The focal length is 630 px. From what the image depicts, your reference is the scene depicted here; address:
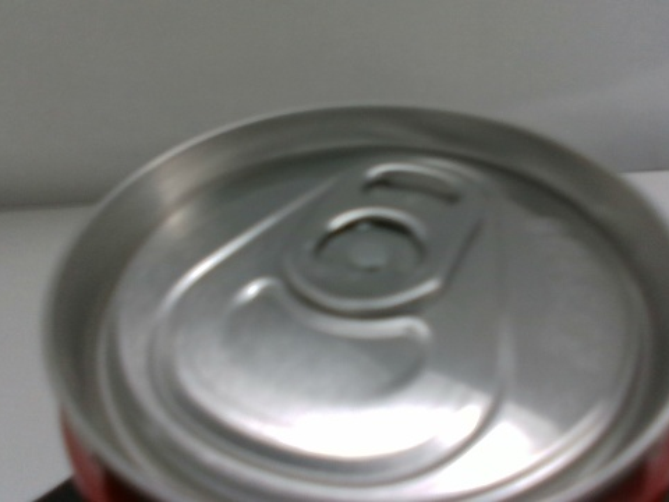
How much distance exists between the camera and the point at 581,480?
0.10 metres

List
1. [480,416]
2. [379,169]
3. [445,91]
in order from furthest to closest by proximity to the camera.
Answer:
[379,169], [445,91], [480,416]

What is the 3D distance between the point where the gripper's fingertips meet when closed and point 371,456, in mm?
95

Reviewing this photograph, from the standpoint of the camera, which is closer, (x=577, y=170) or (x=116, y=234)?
(x=116, y=234)

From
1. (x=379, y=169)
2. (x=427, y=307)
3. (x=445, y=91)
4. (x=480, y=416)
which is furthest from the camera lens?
(x=379, y=169)

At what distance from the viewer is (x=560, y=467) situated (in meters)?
0.10

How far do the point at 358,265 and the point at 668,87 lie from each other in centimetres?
16.6

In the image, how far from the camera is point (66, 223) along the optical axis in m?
0.29

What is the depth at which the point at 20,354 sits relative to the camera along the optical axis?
0.23 m

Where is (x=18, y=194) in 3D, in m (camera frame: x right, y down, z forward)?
(-0.157, -0.028, 0.316)

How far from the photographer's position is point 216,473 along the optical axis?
0.19 meters

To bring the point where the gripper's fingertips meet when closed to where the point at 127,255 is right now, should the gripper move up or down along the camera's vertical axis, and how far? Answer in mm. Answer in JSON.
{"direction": "up", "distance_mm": 31}

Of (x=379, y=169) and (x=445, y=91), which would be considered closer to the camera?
(x=445, y=91)

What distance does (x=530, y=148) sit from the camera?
0.31m

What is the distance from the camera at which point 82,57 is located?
271mm

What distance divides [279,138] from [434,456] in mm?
168

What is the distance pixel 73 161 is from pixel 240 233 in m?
0.09

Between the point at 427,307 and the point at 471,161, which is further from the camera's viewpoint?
the point at 471,161

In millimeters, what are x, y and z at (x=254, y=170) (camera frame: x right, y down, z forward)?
(-39, -39, 308)

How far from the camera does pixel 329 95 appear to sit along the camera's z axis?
11.26 inches

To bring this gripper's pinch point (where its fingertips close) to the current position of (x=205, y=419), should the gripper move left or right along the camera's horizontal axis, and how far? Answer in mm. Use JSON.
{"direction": "left", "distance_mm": 49}

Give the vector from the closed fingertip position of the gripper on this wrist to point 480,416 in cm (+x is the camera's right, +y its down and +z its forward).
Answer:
(4.1, 2.3, 9.5)

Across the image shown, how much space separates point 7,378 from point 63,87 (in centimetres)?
13.0

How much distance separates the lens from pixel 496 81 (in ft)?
0.94

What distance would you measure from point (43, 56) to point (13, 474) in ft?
0.56

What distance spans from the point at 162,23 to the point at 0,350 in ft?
0.47

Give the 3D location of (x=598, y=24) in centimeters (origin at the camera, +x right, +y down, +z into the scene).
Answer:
(11.3, -9.7, 27.1)
